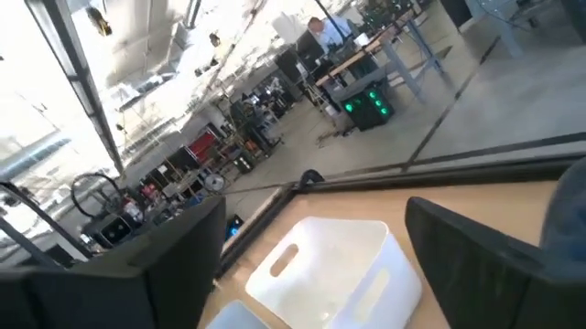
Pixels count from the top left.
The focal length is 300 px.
Kindly provide the distance between the surface at (336, 197) and the surface at (309, 227). Measure in millimetres. Say it as you would aloud. Two hundred nine millimetres
Kindly provide the distance between the surface at (369, 209) and the surface at (335, 285). Measure in millimetres. Say it as you would aloud. One hundred sixty-one millimetres
Kindly provide the distance between the surface at (263, 295) and the surface at (328, 41). Measure in millimetres. Say it as you would aloud. Three thousand four hundred seven millimetres
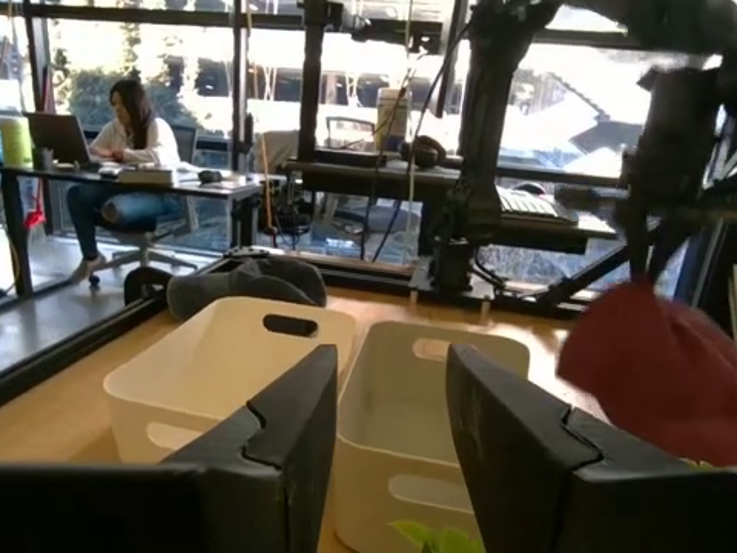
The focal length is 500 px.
Kindly provide the distance between the surface at (46, 79) and the surface at (284, 122). Measure in millimetres. Say it as you would aloud. One thousand five hundred ninety-eight millimetres
Kindly provide the distance between the surface at (599, 175) and the surface at (297, 400). Measure in millimetres. Say it as you would aloud. Three thousand two hundred three millimetres
Kindly provide the distance between the surface at (238, 192) and the surface at (45, 217). Measure in millimetres. Say it as you would aloud. One thousand seven hundred sixty-eight millimetres
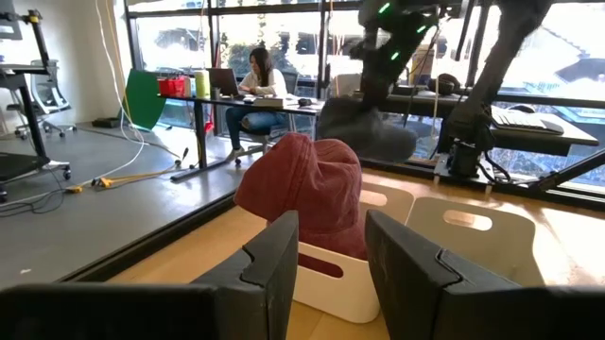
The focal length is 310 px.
Kindly provide the distance between the surface at (60, 305) and the surface at (268, 249). Measure in millimetres. Say it as you would aloud. Forty-four millimetres
Kindly provide the distance between the surface at (91, 96) and the surface at (399, 176). Measure in millimetres. Say it as you would aloud. Four thousand four hundred ninety-nine millimetres
Kindly provide the distance between the surface at (269, 80) and the surface at (347, 275). Measure in millimetres. Say it as you would aloud. Two thousand nine hundred millimetres
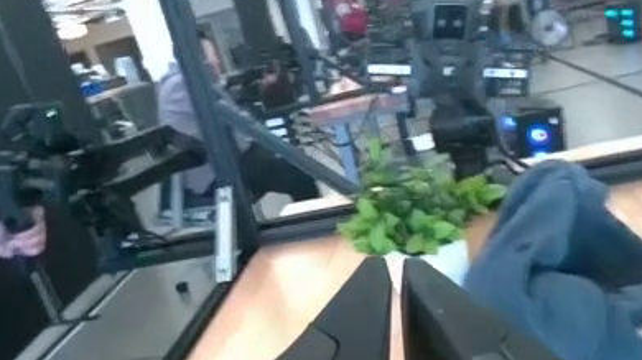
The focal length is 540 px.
Kindly provide the distance between the surface at (353, 280) and the surface at (521, 227). Measure in millimetres. Say it as you would aloud. Two hundred nine millimetres
Kindly provide the distance between the surface at (473, 23) and the surface at (53, 285). Measure in millimetres. Say it as you would aloud. Two thousand five hundred eighty-three millimetres
Kindly provide the distance between the surface at (158, 178) and the surface at (88, 308). Measure in millimetres. Say it as you would aloud. Two thousand fifty-four millimetres
